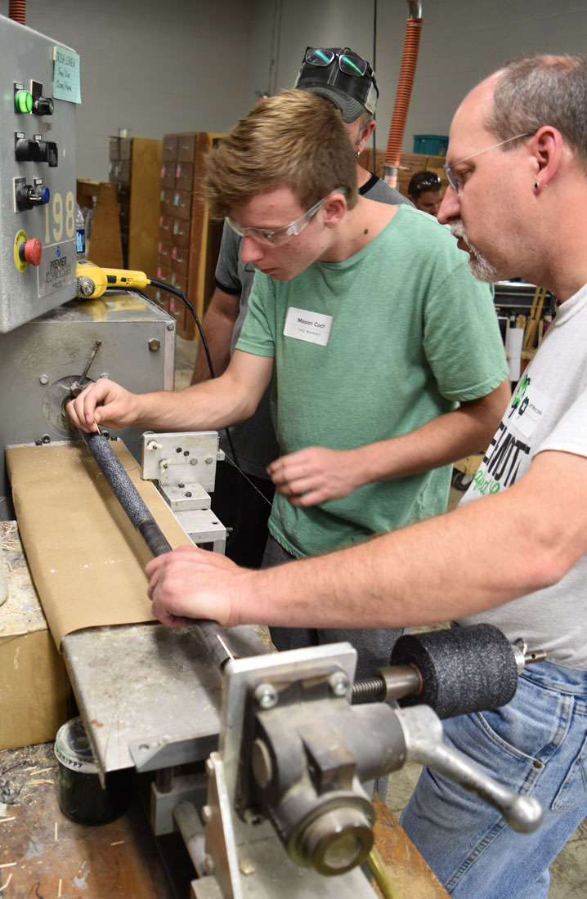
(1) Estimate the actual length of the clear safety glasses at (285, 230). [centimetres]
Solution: 17.8
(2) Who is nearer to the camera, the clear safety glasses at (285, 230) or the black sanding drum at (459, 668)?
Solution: black sanding drum
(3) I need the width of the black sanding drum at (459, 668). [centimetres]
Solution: 10.0
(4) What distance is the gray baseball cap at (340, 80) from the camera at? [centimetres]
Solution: 189.8
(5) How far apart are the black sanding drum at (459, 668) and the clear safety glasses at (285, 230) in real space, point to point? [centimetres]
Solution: 75.4
